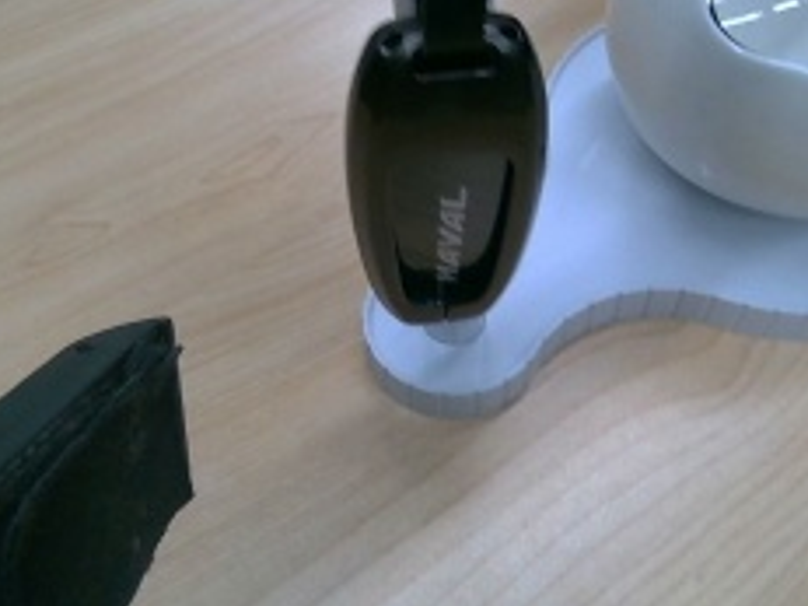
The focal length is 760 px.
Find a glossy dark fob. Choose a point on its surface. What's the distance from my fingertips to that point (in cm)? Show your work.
Where the fingertips would meet: at (510, 348), depth ≈ 11.2 cm
Glossy dark fob: at (445, 162), depth ≈ 14.7 cm
Forward = object depth − fingertip depth = 14.7 − 11.2 = 3.5 cm
Right of the fingertips ≈ -0.9 cm
Down from the fingertips ≈ -3.4 cm
Distance = √(forward² + right² + down²) = √(3.5² + (-0.9)² + (-3.4)²) = 5.0 cm
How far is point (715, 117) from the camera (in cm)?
21.5
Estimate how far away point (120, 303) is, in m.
0.261
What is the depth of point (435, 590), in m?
0.206
